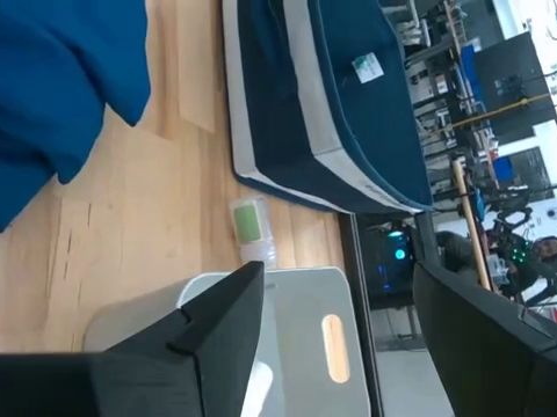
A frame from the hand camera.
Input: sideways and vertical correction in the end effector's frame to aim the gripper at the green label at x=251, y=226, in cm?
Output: You'd move 6.2 cm left and 7.2 cm down.
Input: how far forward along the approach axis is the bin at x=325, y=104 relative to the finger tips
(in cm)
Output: About 20.1 cm, forward only.
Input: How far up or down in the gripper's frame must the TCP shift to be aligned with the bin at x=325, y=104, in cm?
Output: It's 3.0 cm up in the gripper's frame.
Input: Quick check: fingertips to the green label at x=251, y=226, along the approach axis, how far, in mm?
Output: Around 205 mm to go.
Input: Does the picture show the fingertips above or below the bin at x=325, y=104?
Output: In the picture, the fingertips are below the bin at x=325, y=104.
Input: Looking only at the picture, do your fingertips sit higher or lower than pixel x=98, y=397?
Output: The fingertips are higher in the picture.
